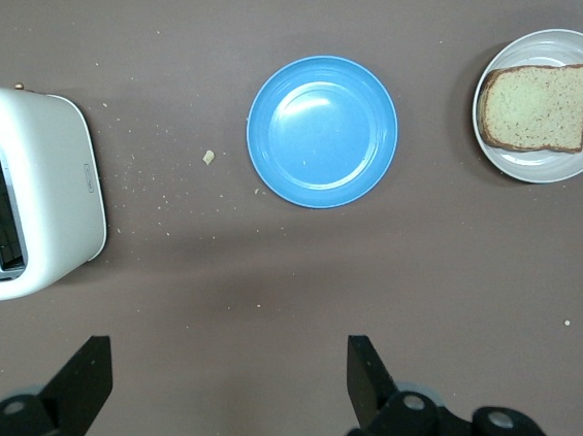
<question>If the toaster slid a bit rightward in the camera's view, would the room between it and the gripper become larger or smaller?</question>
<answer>Smaller.</answer>
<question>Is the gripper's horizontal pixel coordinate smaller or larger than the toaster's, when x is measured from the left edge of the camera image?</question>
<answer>Larger.</answer>
